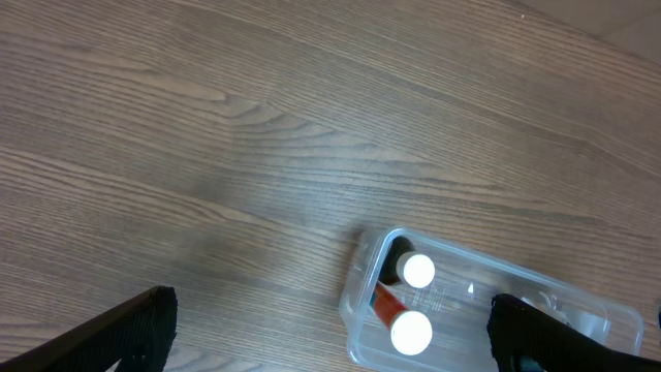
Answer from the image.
Fingertips to the container at 473,277, what's the distance?
[1] 16 in
[2] 4 in
[3] 2 in
[4] 8 in
=> [1]
